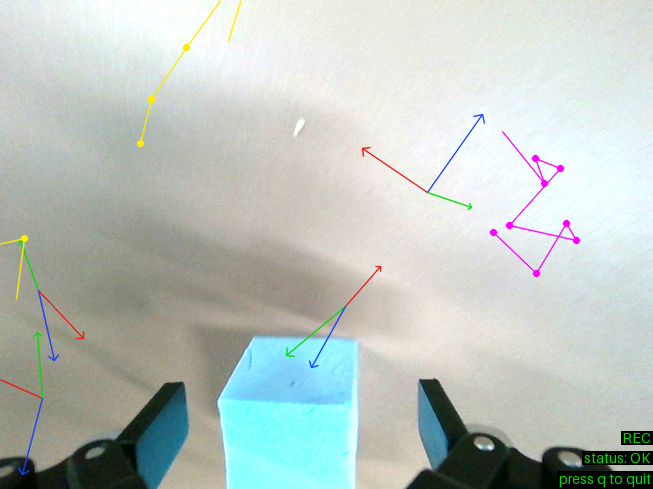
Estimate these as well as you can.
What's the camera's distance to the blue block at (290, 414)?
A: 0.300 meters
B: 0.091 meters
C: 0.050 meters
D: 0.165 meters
D
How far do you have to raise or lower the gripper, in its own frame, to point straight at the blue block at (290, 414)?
down: 0.011 meters
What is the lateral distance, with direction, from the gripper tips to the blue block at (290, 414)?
left: 0.005 meters
